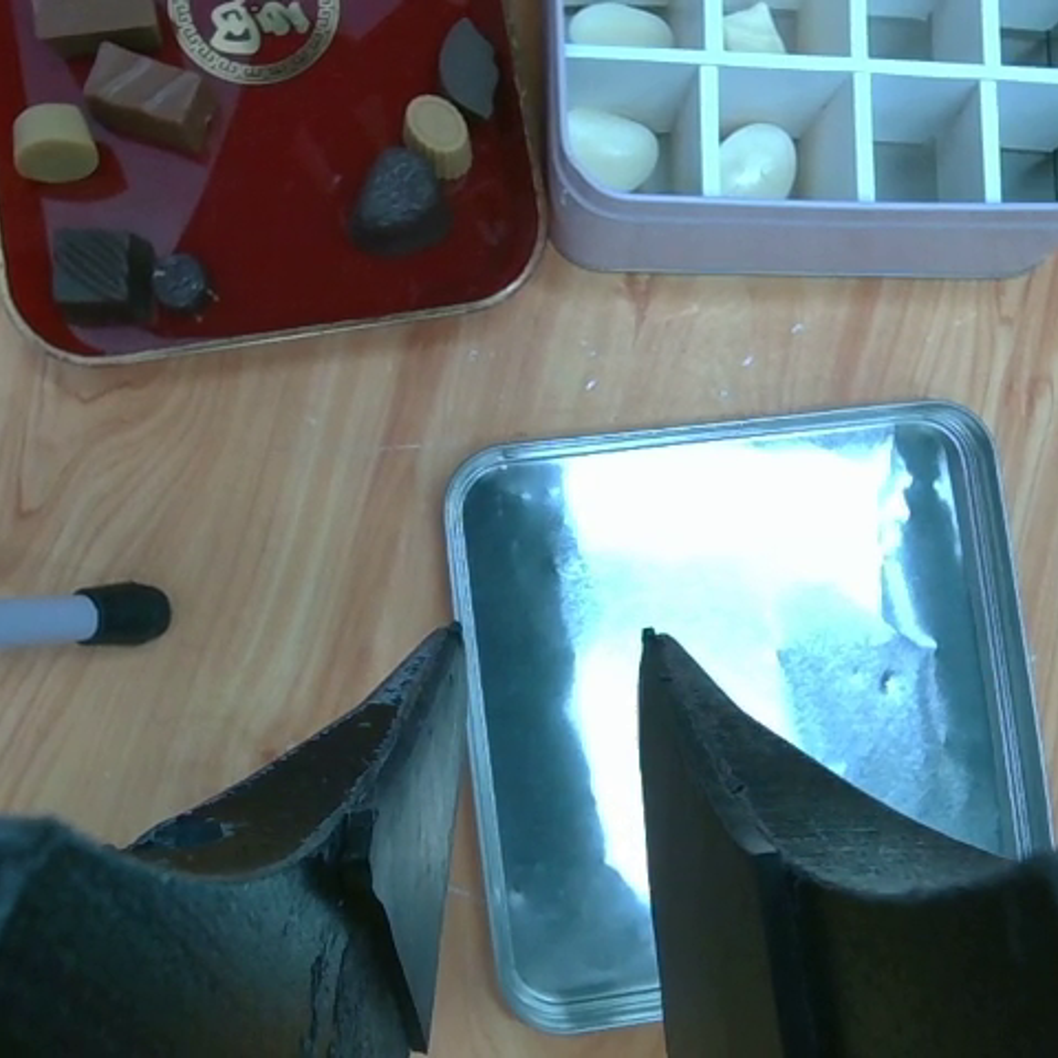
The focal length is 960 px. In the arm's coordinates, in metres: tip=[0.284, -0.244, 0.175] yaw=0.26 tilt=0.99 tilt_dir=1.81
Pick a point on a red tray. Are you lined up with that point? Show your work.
Red tray: at (247, 203)
Going straight down, the gripper lands at: (528, 642)
Offset right in the picture ≈ -0.095 m
Offset up in the picture ≈ 0.141 m
Picture right, in the arm's axes = (cos(yaw), sin(yaw)) = (cos(0.26), sin(0.26)) = (0.966, 0.257)
Picture up, in the arm's axes = (-sin(yaw), cos(yaw)) = (-0.257, 0.966)
Move = offset right × picture right + offset up × picture up = -0.095 × (0.966, 0.257) + 0.141 × (-0.257, 0.966) = (-0.128, 0.112) m
New position = tip + move = (0.284, -0.244) + (-0.128, 0.112) = (0.156, -0.132) m
Distance to move = √((-0.128)² + 0.112²) = 0.170 m
Lined up (within 0.02 m)? 0.170 ≥ 0.02, so no
